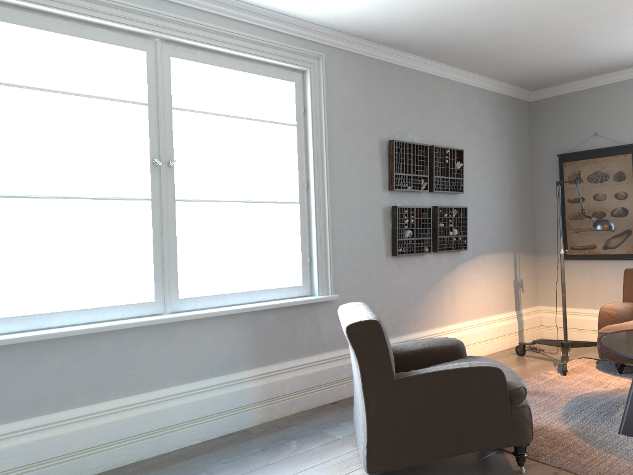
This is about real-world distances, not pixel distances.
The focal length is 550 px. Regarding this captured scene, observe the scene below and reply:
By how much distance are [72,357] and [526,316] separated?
4.69 metres

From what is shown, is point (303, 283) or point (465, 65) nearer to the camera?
point (303, 283)

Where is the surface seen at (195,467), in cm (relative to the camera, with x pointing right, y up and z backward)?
(-64, -124, -291)

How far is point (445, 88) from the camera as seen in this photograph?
5.12m

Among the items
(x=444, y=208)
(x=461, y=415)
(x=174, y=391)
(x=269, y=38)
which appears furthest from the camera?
(x=444, y=208)

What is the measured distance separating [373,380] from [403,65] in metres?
3.03

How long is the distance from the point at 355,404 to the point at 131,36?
2502 millimetres

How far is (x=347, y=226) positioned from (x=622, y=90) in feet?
11.0

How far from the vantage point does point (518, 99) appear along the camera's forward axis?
6.02 meters

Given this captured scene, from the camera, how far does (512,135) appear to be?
5.90m

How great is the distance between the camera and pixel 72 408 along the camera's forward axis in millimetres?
2848

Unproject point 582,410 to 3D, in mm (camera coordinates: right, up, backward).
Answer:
(1701, -1131, -3503)

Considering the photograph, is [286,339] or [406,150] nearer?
[286,339]

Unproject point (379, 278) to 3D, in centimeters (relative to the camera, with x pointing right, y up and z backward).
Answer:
(51, -36, -443)

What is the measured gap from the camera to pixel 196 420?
129 inches

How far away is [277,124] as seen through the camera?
12.6ft

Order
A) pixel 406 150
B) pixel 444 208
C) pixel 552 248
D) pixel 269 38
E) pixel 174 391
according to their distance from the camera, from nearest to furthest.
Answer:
pixel 174 391
pixel 269 38
pixel 406 150
pixel 444 208
pixel 552 248

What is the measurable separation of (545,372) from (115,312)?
3.35 m

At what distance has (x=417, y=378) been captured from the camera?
8.62 ft

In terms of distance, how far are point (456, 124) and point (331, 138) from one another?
1666 millimetres

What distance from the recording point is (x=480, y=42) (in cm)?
445

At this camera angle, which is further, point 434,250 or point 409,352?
point 434,250

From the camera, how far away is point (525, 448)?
270 centimetres
